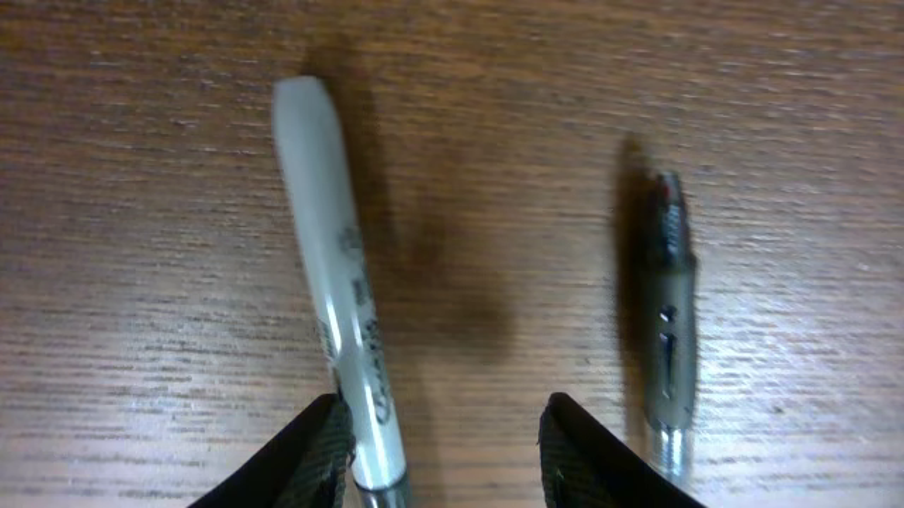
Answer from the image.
the pen at (670,261) vert. offset from the gripper axis, wrist cam (centimetres; count up as positive)	3
the white marker at (305,119) relative offset (hand frame) (centimetres; positive means right and up and forward)	[-2, 6, 1]
depth at the pen at (670,261) (centimetres)	9
the pen at (670,261) offset left or right of the fingertips (centimetres; positive means right)	4
